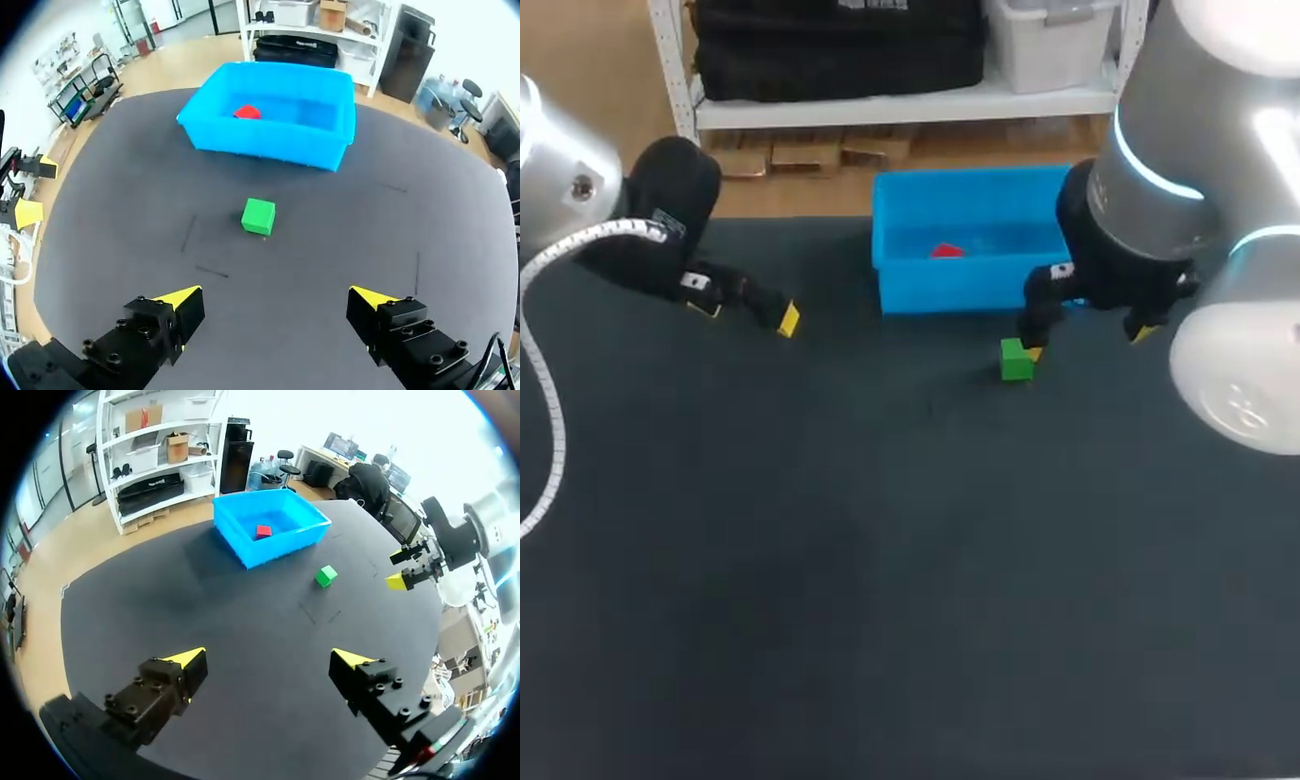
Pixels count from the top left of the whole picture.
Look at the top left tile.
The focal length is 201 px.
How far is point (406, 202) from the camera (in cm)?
24.9
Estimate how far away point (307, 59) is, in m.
1.253
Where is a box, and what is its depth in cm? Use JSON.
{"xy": [266, 142], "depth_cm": 23.7}
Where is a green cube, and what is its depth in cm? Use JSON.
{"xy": [257, 216], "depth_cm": 21.3}
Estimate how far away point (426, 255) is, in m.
0.221
